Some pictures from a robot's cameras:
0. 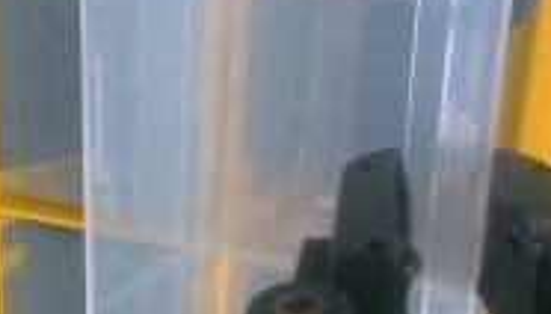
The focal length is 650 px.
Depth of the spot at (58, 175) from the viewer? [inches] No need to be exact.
9

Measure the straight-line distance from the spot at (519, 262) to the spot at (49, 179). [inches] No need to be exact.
8

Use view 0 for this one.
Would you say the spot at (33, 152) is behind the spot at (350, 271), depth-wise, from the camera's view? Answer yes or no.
Yes.

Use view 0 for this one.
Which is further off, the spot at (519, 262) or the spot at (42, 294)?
spot at (42, 294)

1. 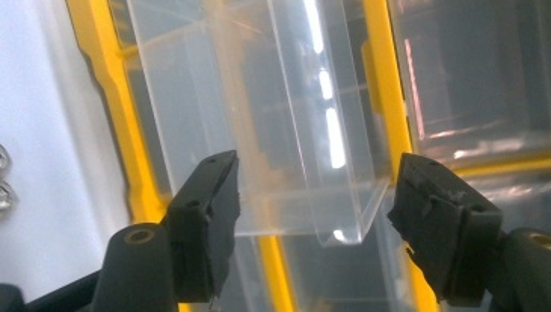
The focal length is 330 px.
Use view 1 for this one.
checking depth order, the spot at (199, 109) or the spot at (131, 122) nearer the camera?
spot at (199, 109)

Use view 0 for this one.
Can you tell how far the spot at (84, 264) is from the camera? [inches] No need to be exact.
9

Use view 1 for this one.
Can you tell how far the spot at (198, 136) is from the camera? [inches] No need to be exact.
9

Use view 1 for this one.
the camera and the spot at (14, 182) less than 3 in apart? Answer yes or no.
No.

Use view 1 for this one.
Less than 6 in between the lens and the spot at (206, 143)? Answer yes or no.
No.

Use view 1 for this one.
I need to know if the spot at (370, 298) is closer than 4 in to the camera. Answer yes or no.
No.

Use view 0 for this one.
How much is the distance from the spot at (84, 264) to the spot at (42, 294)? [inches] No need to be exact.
1

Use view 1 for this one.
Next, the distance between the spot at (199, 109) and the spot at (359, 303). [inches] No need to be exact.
7

